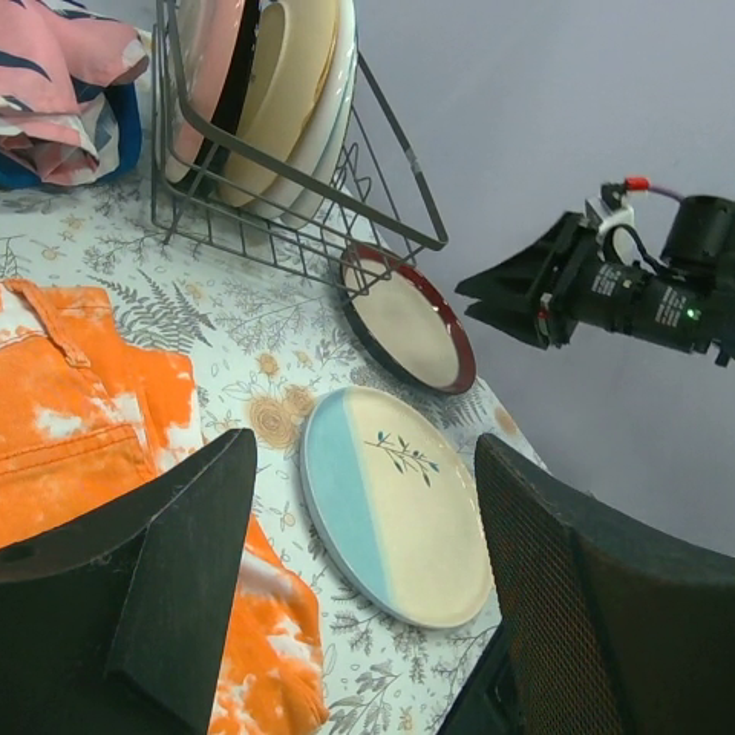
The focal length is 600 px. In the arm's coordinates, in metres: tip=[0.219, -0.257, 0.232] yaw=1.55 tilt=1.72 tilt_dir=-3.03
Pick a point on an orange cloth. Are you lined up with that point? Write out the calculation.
Orange cloth: pixel (29, 417)
Where the gripper would land, going straight down: (26, 706)
Error right in the image: about -0.061 m
Error up in the image: about 0.097 m
Image right, in the arm's axes = (cos(yaw), sin(yaw)) = (cos(1.55), sin(1.55)) = (0.021, 1.000)
Image up, in the arm's axes = (-sin(yaw), cos(yaw)) = (-1.000, 0.021)
Move = error right * image right + error up * image up = -0.061 * (0.021, 1.000) + 0.097 * (-1.000, 0.021) = (-0.098, -0.059) m
New position = tip + move = (0.219, -0.257) + (-0.098, -0.059) = (0.121, -0.316) m
Length of the move = sqrt((-0.098)^2 + (-0.059)^2) = 0.114 m
Lined up (within 0.02 m)? 0.114 >= 0.02, so no
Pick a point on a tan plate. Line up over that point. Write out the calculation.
Tan plate: pixel (297, 29)
Where the gripper would land, going straight down: (26, 706)
Error right in the image: about -0.058 m (measured in the arm's xy plane; from this camera angle, the point appears right of the landing spot)
Error up in the image: about 0.416 m
Image right, in the arm's axes = (cos(yaw), sin(yaw)) = (cos(1.55), sin(1.55)) = (0.021, 1.000)
Image up, in the arm's axes = (-sin(yaw), cos(yaw)) = (-1.000, 0.021)
Move = error right * image right + error up * image up = -0.058 * (0.021, 1.000) + 0.416 * (-1.000, 0.021) = (-0.417, -0.049) m
New position = tip + move = (0.219, -0.257) + (-0.417, -0.049) = (-0.198, -0.306) m
Length of the move = sqrt((-0.417)^2 + (-0.049)^2) = 0.420 m
Lined up to begin with (within 0.02 m)? 0.420 >= 0.02, so no
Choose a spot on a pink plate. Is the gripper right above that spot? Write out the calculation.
Pink plate: pixel (210, 23)
Where the gripper would land, going straight down: (26, 706)
Error right in the image: about -0.105 m (measured in the arm's xy plane; from this camera angle, the point appears right of the landing spot)
Error up in the image: about 0.350 m
Image right, in the arm's axes = (cos(yaw), sin(yaw)) = (cos(1.55), sin(1.55)) = (0.021, 1.000)
Image up, in the arm's axes = (-sin(yaw), cos(yaw)) = (-1.000, 0.021)
Move = error right * image right + error up * image up = -0.105 * (0.021, 1.000) + 0.350 * (-1.000, 0.021) = (-0.352, -0.098) m
New position = tip + move = (0.219, -0.257) + (-0.352, -0.098) = (-0.133, -0.355) m
Length of the move = sqrt((-0.352)^2 + (-0.098)^2) = 0.365 m
Lined up (within 0.02 m)? 0.365 >= 0.02, so no
